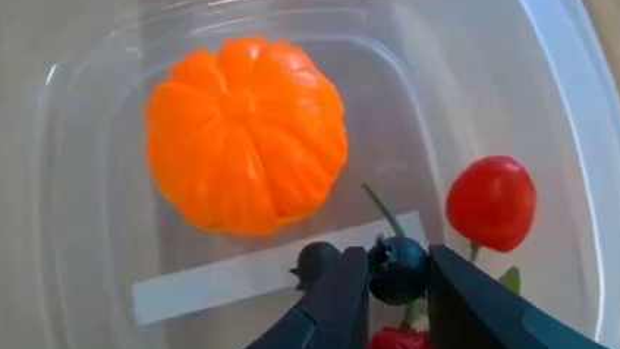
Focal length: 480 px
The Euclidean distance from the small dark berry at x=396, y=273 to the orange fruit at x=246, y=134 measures 5 centimetres.
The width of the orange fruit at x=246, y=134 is 5 centimetres.
